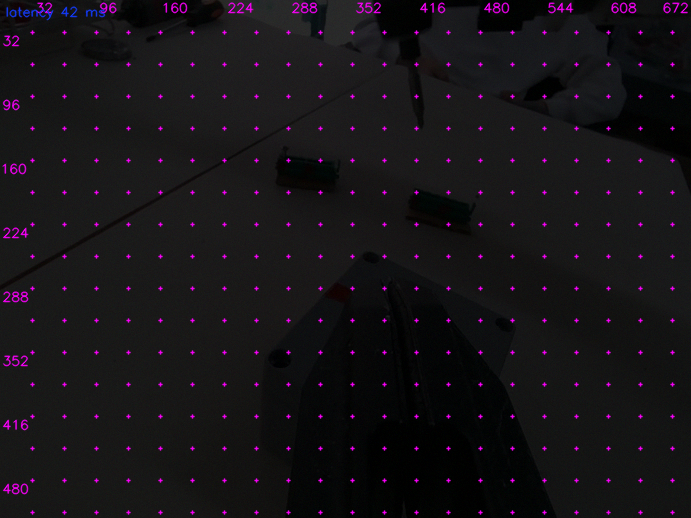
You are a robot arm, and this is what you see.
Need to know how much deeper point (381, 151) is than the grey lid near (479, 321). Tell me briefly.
Roughly 9 inches.
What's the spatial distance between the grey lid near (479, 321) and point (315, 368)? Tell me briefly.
It's about 5 inches.
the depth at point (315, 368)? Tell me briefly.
About 3 inches from the camera.
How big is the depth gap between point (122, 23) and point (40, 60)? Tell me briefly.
Around 4 inches deeper.
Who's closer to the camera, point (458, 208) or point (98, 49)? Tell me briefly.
Point (458, 208) is nearer the lens.
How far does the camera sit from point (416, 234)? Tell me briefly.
12 inches from the camera.
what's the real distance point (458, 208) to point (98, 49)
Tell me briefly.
About 16 inches, straight-line.
